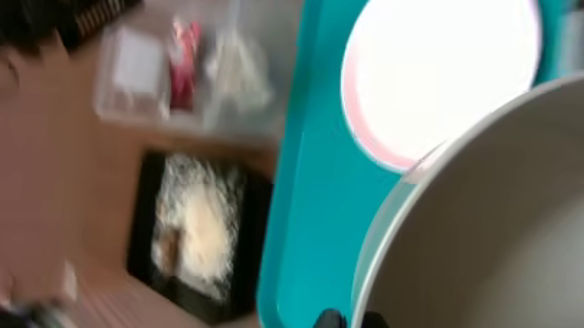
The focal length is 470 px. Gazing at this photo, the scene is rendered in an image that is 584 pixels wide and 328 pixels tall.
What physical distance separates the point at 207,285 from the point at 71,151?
514mm

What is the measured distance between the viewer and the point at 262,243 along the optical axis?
53.3 centimetres

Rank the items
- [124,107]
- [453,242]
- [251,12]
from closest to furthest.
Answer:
[453,242]
[251,12]
[124,107]

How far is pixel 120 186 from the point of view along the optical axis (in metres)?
0.866

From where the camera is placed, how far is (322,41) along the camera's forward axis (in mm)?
507

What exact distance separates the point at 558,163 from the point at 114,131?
89.5 cm

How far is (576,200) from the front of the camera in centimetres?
12.1

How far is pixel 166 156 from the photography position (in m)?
0.725

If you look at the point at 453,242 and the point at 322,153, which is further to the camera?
the point at 322,153

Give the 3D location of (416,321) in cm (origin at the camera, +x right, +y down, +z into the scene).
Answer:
(3.3, 4.2, 12.1)

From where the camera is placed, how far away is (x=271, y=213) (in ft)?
1.661

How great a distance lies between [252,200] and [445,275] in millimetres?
406

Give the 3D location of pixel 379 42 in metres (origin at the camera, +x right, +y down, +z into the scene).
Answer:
(0.084, -0.116, 0.438)

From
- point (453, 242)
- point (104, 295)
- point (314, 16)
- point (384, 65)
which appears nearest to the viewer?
point (453, 242)

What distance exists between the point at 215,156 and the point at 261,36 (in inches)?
7.80

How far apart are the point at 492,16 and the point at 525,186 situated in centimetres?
28.0

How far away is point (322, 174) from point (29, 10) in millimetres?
279

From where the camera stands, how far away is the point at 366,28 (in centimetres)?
43.5

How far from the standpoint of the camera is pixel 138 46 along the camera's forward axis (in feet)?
2.307

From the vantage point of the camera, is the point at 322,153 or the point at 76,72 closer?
the point at 322,153

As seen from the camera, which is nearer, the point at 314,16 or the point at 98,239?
the point at 314,16

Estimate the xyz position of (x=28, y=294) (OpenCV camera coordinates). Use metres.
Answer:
(-0.513, 0.256, 0.979)

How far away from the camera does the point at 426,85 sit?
1.296 ft
